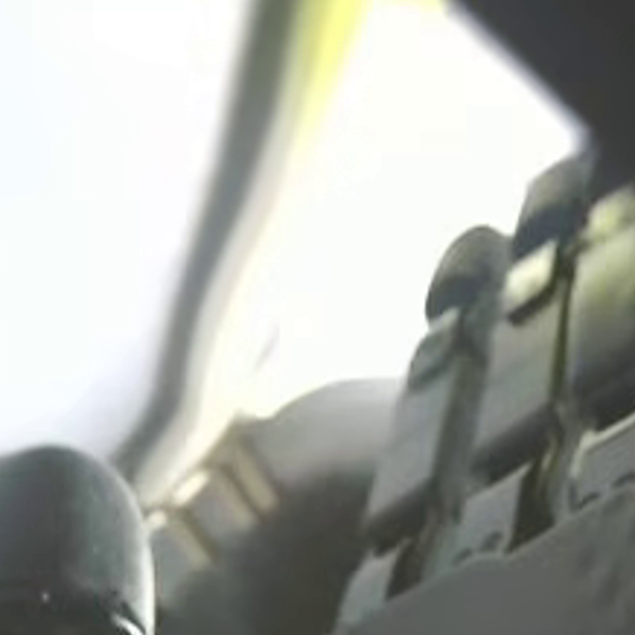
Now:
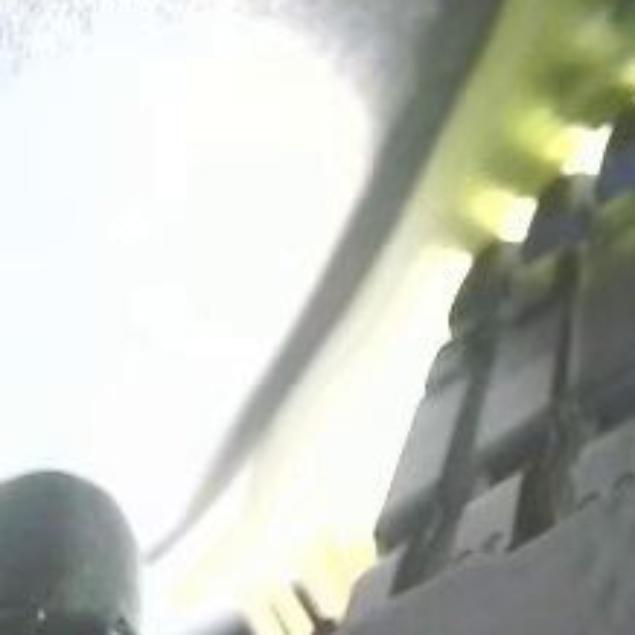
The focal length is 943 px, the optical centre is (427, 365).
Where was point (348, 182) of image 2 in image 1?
[210, 63]
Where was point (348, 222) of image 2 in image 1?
[219, 106]
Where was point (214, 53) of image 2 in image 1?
out of view
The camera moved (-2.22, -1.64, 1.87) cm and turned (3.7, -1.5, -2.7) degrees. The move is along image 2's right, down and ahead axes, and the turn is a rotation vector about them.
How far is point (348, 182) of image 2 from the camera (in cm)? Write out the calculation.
Same point in image 1: (210, 63)
Lens distortion: small
Corrected for the turn = (210, 63) rotated by (-3.7, 1.5, 2.7) degrees = (252, 121)
Shift in x = 252 - 348 = -96 px
Pixels from centre = 252 - 427 = -175 px
Depth = (focal length · move right - pixels from centre · move ahead) / shift = (943 · (-2.22) - (-175) · 1.87) / (-96) = (-2093.46 - (-327.25)) / (-96) = -1766.21 / (-96) = 18.4 cm
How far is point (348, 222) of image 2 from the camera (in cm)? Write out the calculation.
Same point in image 1: (219, 106)
Lens distortion: small
Corrected for the turn = (219, 106) rotated by (-3.7, 1.5, 2.7) degrees = (259, 163)
Shift in x = 259 - 348 = -89 px
Pixels from centre = 259 - 427 = -168 px
Depth = (focal length · move right - pixels from centre · move ahead) / shift = (943 · (-2.22) - (-168) · 1.87) / (-89) = (-2093.46 - (-314.16)) / (-89) = -1779.3 / (-89) = 20.0 cm
